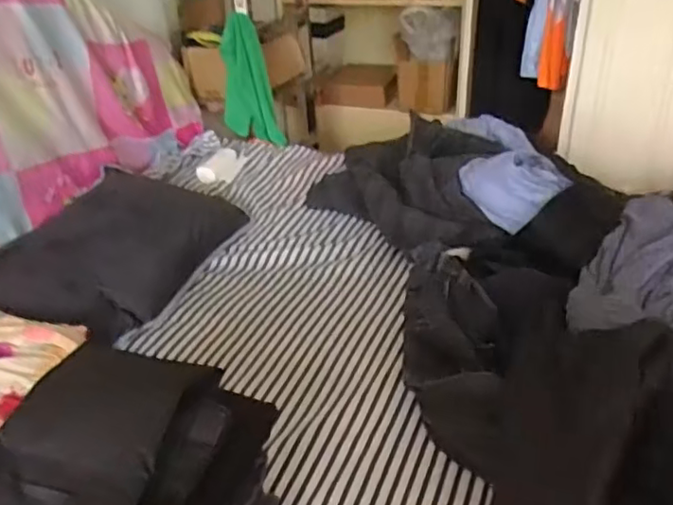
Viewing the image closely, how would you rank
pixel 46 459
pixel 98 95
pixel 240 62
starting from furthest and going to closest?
pixel 240 62
pixel 98 95
pixel 46 459

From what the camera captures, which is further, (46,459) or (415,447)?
(415,447)

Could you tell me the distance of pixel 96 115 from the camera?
1505mm

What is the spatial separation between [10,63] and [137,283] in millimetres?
520

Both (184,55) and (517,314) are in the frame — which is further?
(184,55)

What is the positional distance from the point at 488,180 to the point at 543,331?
1.116 ft

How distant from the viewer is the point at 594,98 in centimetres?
195.8

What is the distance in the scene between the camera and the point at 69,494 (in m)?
0.554

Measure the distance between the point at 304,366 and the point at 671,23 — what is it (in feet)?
4.829

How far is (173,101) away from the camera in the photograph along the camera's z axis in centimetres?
178.0

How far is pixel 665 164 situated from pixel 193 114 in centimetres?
144.6

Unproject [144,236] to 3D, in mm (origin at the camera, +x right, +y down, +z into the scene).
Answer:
(-392, -32, 1279)

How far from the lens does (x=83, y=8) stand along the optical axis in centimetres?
142.9

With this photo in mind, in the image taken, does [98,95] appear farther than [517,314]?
Yes

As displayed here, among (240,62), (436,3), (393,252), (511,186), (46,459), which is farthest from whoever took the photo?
(436,3)

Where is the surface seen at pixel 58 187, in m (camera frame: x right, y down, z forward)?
(-0.635, -0.148, 1.431)

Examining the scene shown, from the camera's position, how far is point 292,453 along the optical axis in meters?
0.904

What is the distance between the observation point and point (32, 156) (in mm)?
1361

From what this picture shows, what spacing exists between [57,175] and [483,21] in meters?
1.377

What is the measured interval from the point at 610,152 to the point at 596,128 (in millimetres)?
89

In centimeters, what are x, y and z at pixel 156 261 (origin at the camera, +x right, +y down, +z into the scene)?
(-36.7, 1.8, 128.0)

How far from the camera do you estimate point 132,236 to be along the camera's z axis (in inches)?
49.94

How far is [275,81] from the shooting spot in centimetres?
207.0
